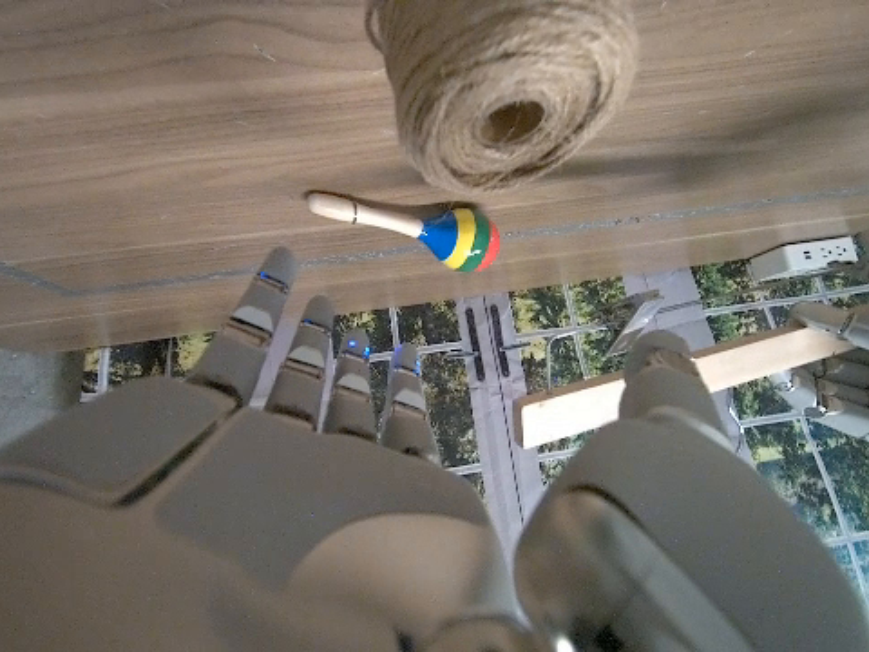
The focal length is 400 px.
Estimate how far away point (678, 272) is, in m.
0.791
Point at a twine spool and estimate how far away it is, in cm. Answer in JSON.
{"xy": [507, 69], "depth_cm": 10.1}
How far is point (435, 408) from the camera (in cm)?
70.0
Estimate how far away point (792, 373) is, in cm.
34.7
